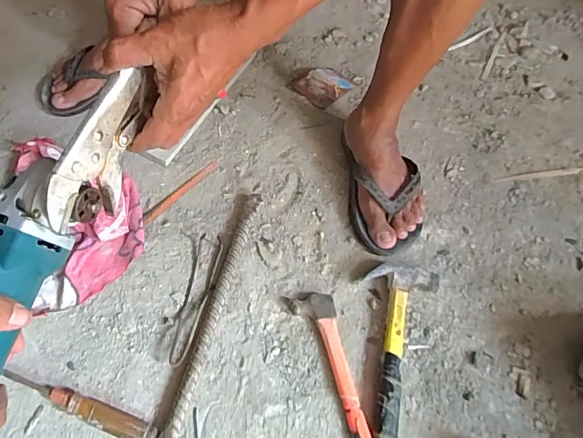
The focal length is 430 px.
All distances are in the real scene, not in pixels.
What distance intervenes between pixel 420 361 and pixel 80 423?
0.418m

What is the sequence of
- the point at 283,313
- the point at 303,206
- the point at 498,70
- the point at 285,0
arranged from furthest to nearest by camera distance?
the point at 498,70 > the point at 303,206 > the point at 283,313 > the point at 285,0

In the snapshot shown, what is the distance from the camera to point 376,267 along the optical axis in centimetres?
63.0

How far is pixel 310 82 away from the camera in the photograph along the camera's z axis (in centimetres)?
79.3

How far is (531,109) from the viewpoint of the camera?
89.0cm

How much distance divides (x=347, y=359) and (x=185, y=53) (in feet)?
1.406

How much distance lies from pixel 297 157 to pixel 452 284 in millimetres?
288

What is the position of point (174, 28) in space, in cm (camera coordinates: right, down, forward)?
(-8.4, -13.6, 28.6)

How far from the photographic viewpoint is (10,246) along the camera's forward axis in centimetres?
27.8

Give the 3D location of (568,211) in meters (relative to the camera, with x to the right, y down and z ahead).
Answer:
(0.418, -0.019, 0.772)

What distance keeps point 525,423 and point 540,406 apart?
0.101 feet

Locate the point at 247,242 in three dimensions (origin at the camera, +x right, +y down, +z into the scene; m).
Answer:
(-0.067, 0.032, 0.617)

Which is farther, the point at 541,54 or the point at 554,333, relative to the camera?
the point at 541,54

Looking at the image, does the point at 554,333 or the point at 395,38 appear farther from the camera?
the point at 554,333

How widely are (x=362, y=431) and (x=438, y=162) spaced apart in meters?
0.446

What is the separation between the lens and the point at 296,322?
59.0cm

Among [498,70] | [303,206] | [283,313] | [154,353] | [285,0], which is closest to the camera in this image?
[285,0]

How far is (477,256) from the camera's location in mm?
694

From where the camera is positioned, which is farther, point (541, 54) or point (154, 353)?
point (541, 54)

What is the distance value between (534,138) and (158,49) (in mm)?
755

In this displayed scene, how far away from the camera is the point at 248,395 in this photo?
0.535m

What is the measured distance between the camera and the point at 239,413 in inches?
20.69

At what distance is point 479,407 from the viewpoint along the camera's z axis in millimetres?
586
